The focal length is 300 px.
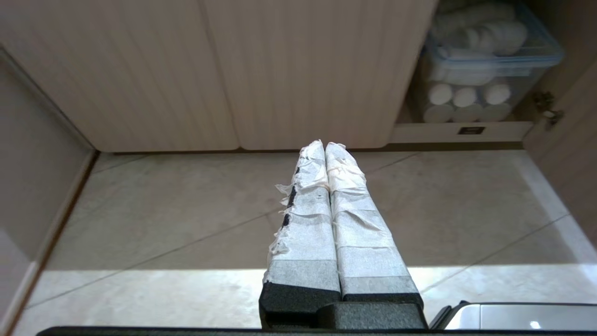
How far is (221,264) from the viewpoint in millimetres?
741

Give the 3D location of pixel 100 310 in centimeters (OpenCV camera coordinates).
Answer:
(-45.1, 31.3, 67.7)

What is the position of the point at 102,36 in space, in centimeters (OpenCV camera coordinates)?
(-38.1, -26.1, 57.8)

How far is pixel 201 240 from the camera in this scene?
776mm

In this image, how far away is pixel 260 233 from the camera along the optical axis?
0.786 m

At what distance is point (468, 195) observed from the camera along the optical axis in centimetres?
84.3

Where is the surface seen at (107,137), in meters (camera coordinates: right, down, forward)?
(-0.529, -0.095, 0.826)

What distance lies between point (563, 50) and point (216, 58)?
0.824 metres

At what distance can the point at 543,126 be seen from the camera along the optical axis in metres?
0.799

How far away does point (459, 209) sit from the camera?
2.685 feet

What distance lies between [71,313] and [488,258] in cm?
98.6

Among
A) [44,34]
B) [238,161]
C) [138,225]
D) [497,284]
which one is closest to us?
[44,34]

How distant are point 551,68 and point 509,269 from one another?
52.0cm

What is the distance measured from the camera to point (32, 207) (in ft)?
2.332

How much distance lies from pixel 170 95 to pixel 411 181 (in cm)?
67.8

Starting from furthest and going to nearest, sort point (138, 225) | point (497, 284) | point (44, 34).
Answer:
1. point (138, 225)
2. point (497, 284)
3. point (44, 34)

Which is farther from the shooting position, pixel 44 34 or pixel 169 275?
pixel 169 275

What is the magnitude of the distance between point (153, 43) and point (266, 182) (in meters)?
0.445

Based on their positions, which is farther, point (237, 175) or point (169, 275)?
point (237, 175)

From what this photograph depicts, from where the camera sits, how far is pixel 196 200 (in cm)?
84.4

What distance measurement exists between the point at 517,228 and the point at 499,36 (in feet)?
1.654

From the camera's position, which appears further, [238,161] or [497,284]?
[238,161]

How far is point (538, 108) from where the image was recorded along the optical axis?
0.801 metres
